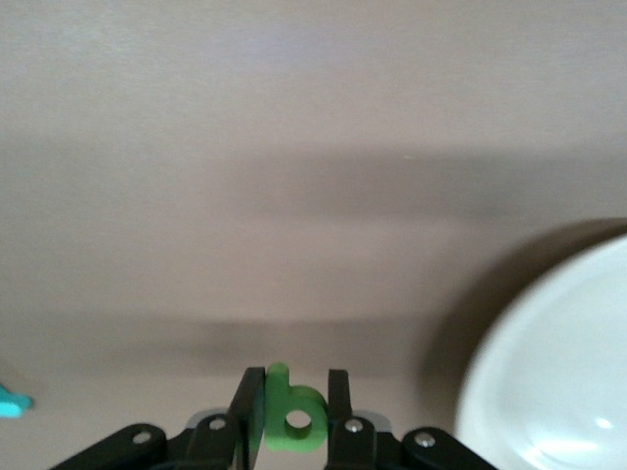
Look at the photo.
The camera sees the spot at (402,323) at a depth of 21 centimeters.
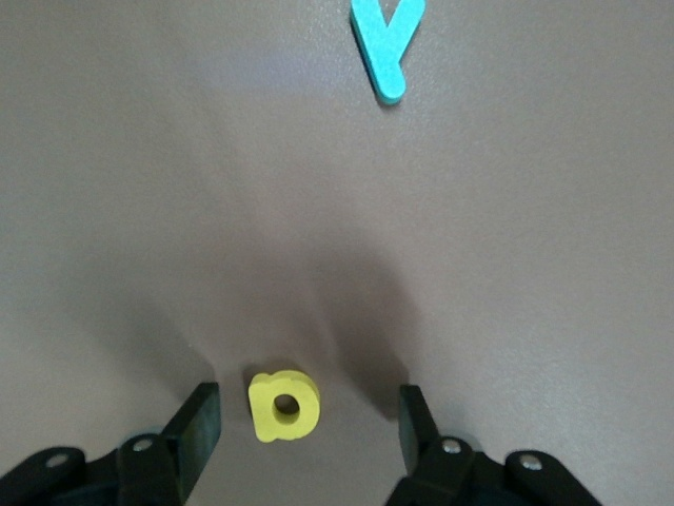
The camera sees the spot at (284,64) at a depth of 14 centimeters.
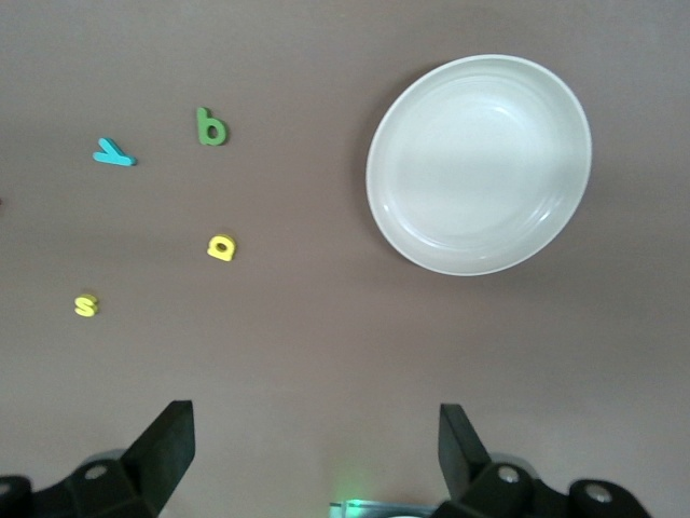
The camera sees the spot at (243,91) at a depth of 37 centimeters.
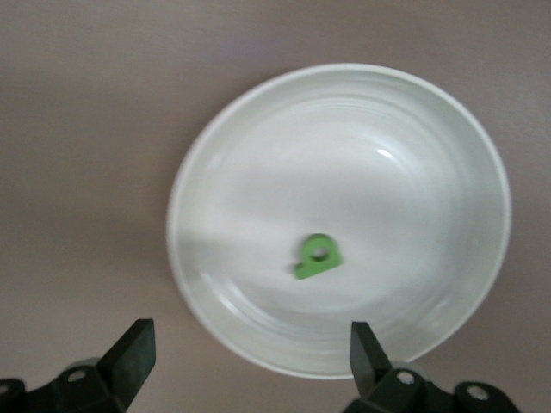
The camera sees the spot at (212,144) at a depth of 18 centimeters.
